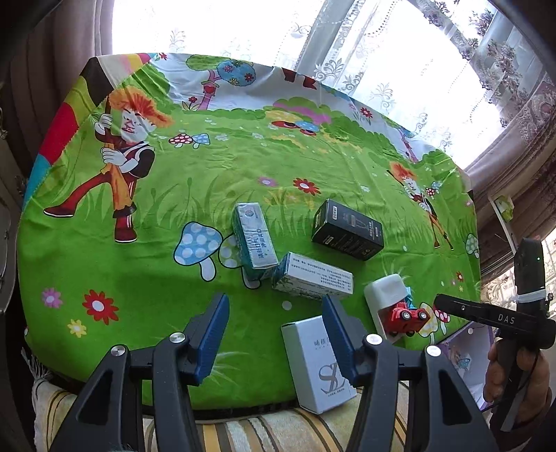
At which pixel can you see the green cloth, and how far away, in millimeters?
(104, 243), 166 millimeters

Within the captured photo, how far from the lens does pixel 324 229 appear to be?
0.232 metres

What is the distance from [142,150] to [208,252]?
0.188m

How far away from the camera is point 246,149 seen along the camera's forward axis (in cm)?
30.7

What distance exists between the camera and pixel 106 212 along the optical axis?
0.593 ft

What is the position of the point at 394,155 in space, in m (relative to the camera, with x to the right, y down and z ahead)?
(0.339, -0.239, 0.499)

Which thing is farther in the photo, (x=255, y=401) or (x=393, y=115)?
(x=393, y=115)

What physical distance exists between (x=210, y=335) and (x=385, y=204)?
36.7cm

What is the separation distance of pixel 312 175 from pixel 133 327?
310 millimetres

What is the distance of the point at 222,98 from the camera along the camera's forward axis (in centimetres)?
37.6

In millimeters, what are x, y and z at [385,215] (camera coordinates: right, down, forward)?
(192, -43, 332)

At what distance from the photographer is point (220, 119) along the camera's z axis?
33.4cm

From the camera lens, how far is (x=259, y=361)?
0.170m

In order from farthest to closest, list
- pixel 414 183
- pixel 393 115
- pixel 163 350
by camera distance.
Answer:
1. pixel 393 115
2. pixel 414 183
3. pixel 163 350

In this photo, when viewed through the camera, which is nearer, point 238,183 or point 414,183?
point 238,183

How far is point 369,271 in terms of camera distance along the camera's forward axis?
0.852 ft

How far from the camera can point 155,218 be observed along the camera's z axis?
205 millimetres

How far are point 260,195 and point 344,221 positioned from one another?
10.8cm
